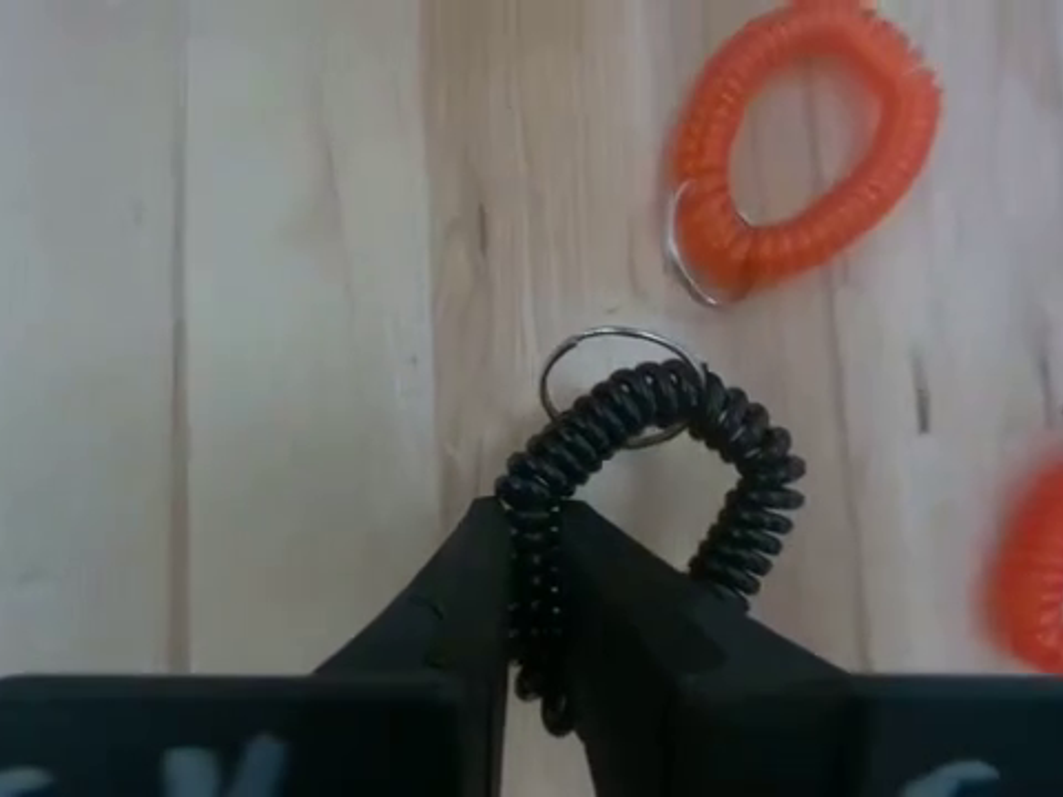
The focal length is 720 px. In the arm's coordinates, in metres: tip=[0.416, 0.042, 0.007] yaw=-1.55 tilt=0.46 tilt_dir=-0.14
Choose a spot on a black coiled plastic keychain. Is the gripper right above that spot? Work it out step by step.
Black coiled plastic keychain: at (669, 397)
Where the gripper would land: (516, 519)
Gap right in the picture: about 0.020 m
Gap up in the picture: about 0.020 m
Picture right, in the arm's axes = (cos(yaw), sin(yaw)) = (cos(-1.55), sin(-1.55)) = (0.021, -1.000)
Picture up, in the arm's axes = (-sin(yaw), cos(yaw)) = (1.000, 0.021)
Move = gap right * picture right + gap up * picture up = 0.020 * (0.021, -1.000) + 0.020 * (1.000, 0.021) = (0.020, -0.020) m
Target = tip + move = (0.416, 0.042) + (0.020, -0.020) = (0.436, 0.022) m
Length of the move = sqrt(0.020^2 + (-0.020)^2) = 0.028 m
Lined up (within 0.02 m)? 0.028 >= 0.02, so no
